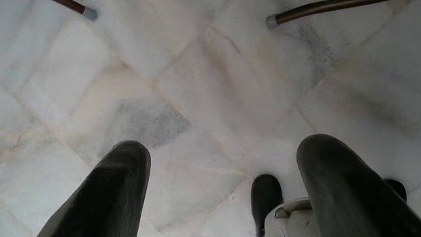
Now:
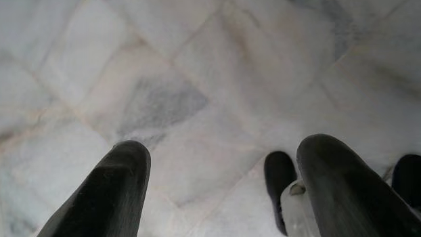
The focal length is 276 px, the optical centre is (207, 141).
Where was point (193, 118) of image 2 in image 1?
[174, 141]
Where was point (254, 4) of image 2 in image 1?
[234, 31]
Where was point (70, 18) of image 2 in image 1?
[53, 41]
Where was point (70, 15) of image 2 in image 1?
[53, 37]
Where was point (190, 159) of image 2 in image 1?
[171, 182]
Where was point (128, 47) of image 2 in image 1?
[110, 70]
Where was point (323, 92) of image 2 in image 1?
[302, 117]
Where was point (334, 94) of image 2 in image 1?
[312, 119]
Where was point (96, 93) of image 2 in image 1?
[78, 115]
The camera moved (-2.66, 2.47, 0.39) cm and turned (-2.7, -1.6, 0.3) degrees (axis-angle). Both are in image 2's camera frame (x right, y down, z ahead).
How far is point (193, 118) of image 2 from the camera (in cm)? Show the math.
Same point in image 1: (174, 141)
Lens distortion: small
With the camera's turn undone = (174, 141) rotated by (2.7, 1.6, -0.3) degrees = (182, 128)
Shift in x = 182 - 193 = -11 px
Pixels from centre = 182 - 207 = -25 px
Depth = (focal length * move right - pixels from centre * move ahead) / shift = (276 * (-2.66) - (-25) * 0.39) / (-11) = (-734.16 - (-9.75)) / (-11) = -724.41 / (-11) = 65.9 cm
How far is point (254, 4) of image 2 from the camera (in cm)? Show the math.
Same point in image 1: (234, 31)
Lens distortion: small
With the camera's turn undone = (234, 31) rotated by (2.7, 1.6, -0.3) degrees = (242, 15)
Shift in x = 242 - 254 = -12 px
Pixels from centre = 242 - 207 = 35 px
Depth = (focal length * move right - pixels from centre * move ahead) / shift = (276 * (-2.66) - 35 * 0.39) / (-12) = (-734.16 - 13.65) / (-12) = -747.81 / (-12) = 62.3 cm
